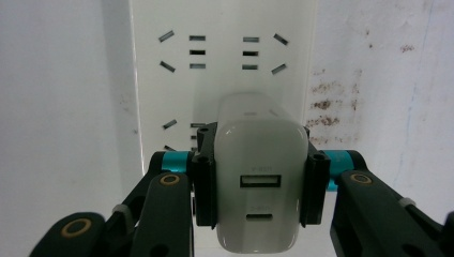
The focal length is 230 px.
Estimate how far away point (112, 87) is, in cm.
13.9
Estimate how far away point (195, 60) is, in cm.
11.1
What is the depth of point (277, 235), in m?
0.084
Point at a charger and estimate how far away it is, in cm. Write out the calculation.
Position in the image: (260, 139)
Edges: (216, 173), (302, 173)
Size in the image = 302 - 216 = 86 px
Actual size ≈ 2.9 cm
Distance = focal length * actual size / size in the image = 230 * 2.9 / 86 = 7.8 cm
